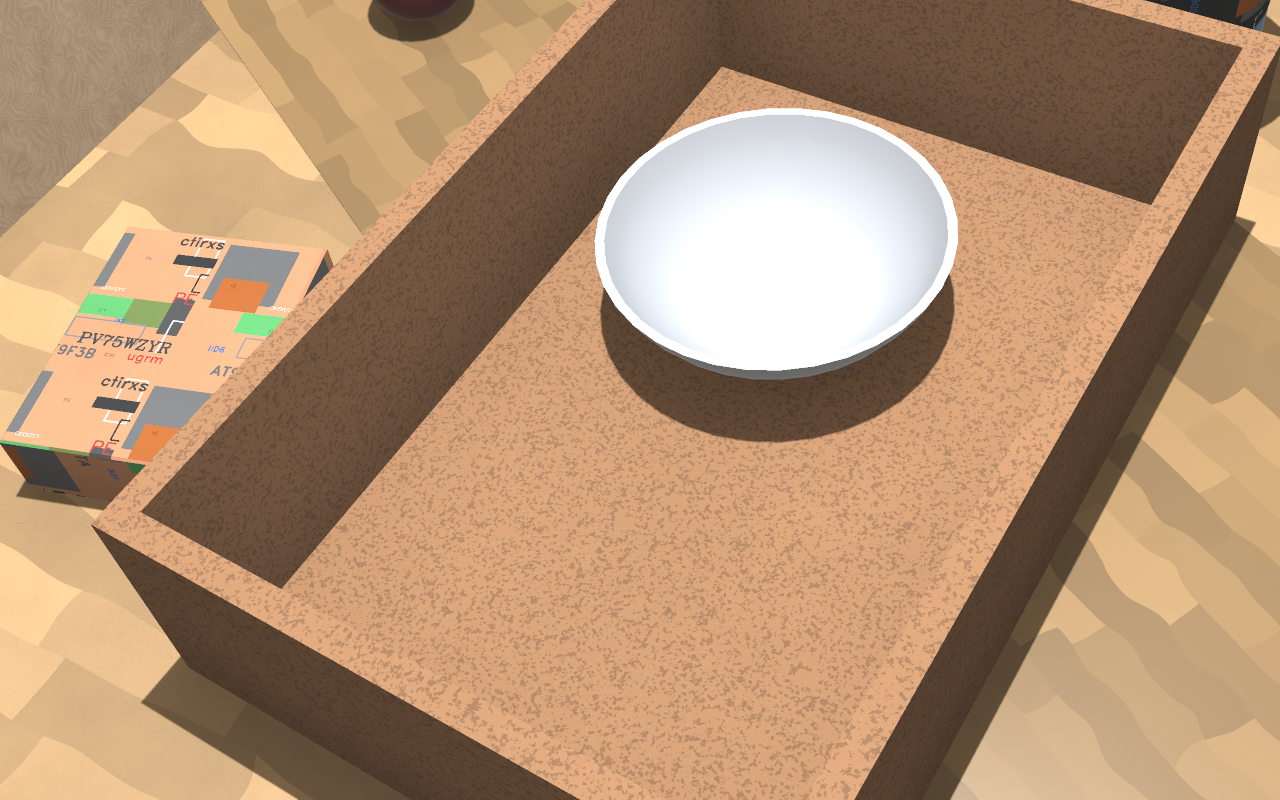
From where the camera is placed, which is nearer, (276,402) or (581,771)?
(581,771)

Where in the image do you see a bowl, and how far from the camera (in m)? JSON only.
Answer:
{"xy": [776, 242], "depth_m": 0.524}

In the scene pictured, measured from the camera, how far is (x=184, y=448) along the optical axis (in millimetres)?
408

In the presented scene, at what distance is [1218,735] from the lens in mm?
408

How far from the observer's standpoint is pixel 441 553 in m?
0.47

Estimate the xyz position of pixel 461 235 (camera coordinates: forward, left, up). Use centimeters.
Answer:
(47.7, 5.4, 5.0)

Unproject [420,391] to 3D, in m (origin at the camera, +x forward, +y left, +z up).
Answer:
(0.490, 0.068, 0.003)

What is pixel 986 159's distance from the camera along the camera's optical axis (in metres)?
0.54

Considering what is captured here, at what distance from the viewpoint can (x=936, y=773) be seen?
1.346 ft

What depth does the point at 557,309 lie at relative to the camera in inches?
20.51

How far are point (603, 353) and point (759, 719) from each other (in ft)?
0.46

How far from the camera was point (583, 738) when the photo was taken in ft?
1.39

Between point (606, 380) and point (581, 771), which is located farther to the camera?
point (606, 380)

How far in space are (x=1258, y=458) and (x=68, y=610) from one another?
356 millimetres

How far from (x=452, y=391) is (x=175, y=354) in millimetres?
88

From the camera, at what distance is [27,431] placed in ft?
1.58

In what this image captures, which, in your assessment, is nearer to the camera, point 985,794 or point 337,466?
point 985,794

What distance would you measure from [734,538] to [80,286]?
25.9 centimetres
